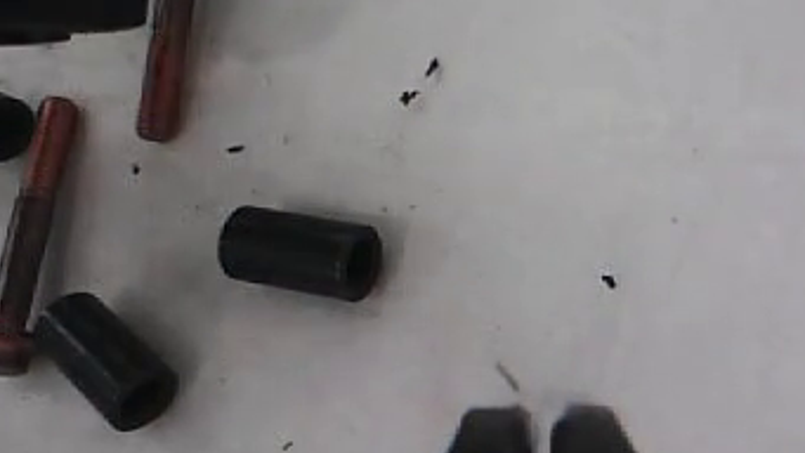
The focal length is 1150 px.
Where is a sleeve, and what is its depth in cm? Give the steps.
Position in the image: (300, 255)
Edges: (221, 238), (384, 267)
Size in the image = √((384 − 221)² + (267 − 238)²) = 166 px
Physical size ≈ 3.9 cm
Depth = focal length × physical size / size in the image = 1150 × 3.9 / 166 = 27.0 cm
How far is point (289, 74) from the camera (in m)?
0.303
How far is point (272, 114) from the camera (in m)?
0.300
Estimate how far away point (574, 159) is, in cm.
26.7
